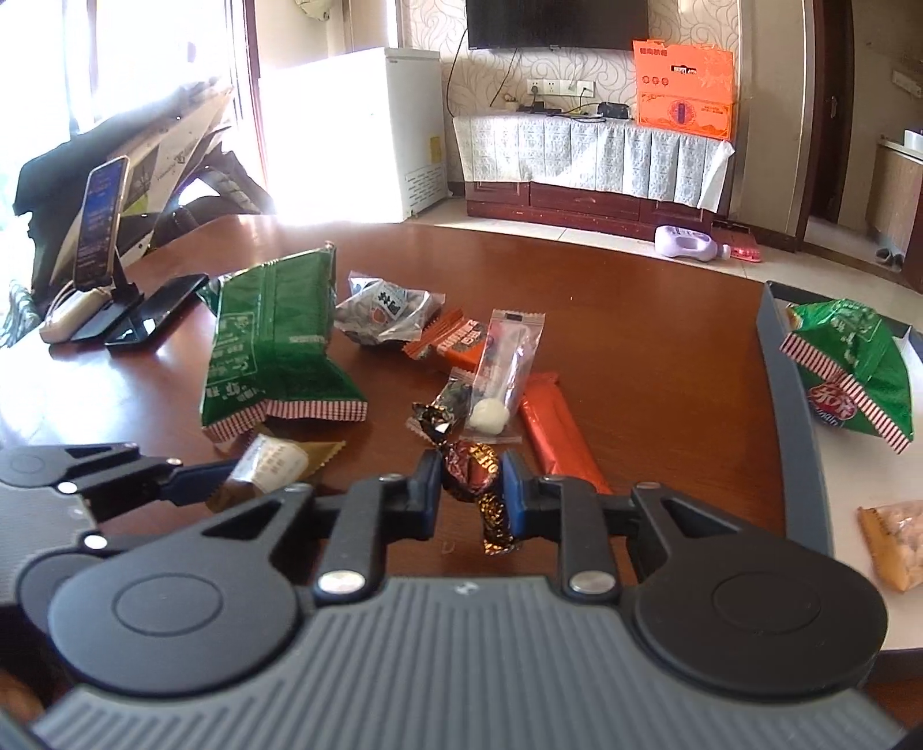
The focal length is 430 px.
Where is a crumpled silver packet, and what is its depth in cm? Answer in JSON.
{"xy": [387, 309], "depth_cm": 31.3}
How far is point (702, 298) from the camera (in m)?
0.35
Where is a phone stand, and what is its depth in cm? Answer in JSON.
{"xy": [108, 317], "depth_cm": 38.6}
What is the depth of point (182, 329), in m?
0.36
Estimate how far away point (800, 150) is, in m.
1.43
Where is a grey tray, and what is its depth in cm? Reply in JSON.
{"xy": [791, 416], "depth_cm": 19.2}
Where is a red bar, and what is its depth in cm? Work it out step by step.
Pixel: (557, 433)
Edges: (534, 451), (580, 430)
Size in the image = √((580 − 534)² + (451 − 430)²) = 51 px
Real size ≈ 2.7 cm
Distance = focal length × real size / size in the image = 430 × 2.7 / 51 = 22.8 cm
